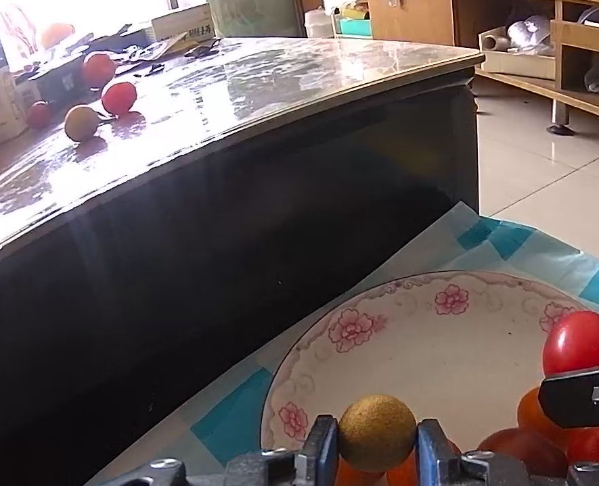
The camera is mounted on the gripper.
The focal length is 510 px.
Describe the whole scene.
A black gripper holds a round brownish-yellow fruit over a flower-patterned dish, which has red and orange fruits at its near edge. Beside it is a dark-sided table with a shiny top, where more round fruits and some clutter sit in bright light. Wooden furniture and a tiled floor can be seen in the background.
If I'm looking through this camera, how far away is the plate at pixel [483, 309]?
The distance between the lens and the plate at pixel [483, 309] is 26.4 cm.
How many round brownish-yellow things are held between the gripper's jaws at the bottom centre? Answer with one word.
One
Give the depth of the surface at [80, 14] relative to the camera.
The camera depth at the surface at [80, 14] is 225.3 cm.
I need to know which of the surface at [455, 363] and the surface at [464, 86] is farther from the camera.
Looking at the surface at [455, 363] and the surface at [464, 86], the one further back is the surface at [464, 86].
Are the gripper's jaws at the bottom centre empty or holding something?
They are holding something.
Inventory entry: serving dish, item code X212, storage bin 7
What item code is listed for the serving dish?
Item code X212
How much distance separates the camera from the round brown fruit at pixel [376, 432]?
Relative to the camera, the round brown fruit at pixel [376, 432] sits at a depth of 13.3 cm.
